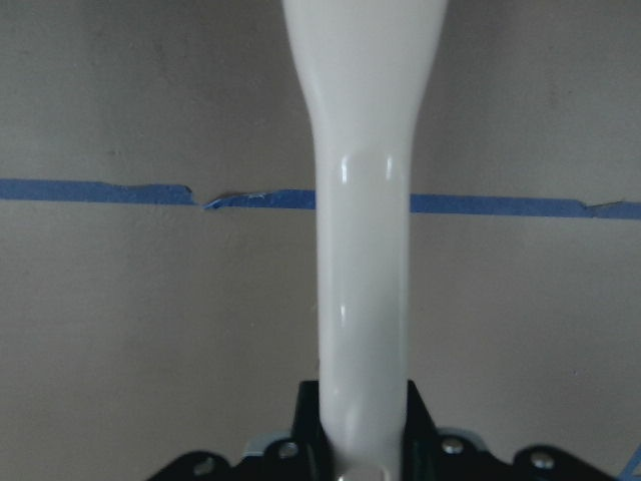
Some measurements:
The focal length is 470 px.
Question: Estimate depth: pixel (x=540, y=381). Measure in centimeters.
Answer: Approximately 29.7 centimeters.

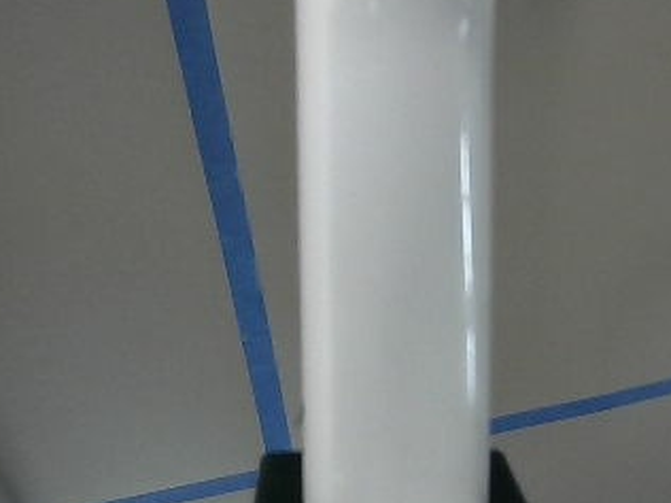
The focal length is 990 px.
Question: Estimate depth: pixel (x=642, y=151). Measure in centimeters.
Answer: Approximately 31.5 centimeters.

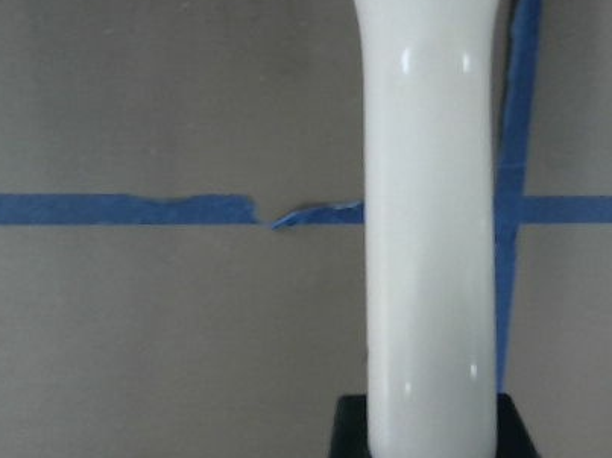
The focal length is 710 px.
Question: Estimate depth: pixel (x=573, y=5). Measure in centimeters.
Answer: Approximately 20.5 centimeters.

